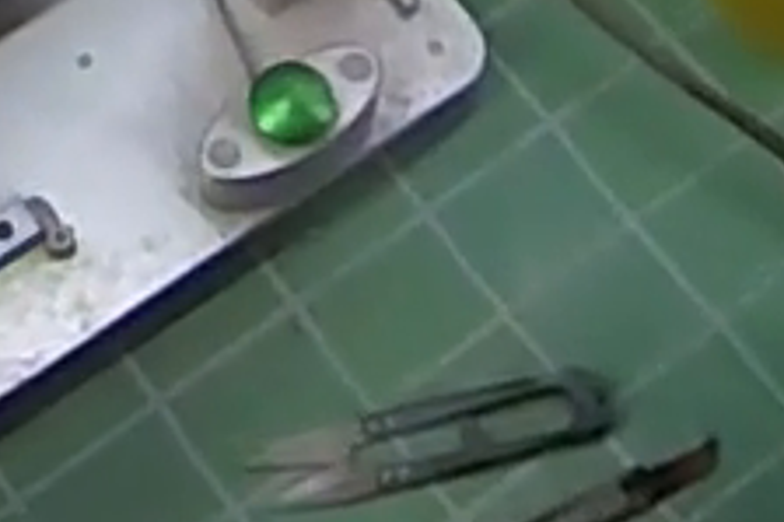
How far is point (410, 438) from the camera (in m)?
0.545
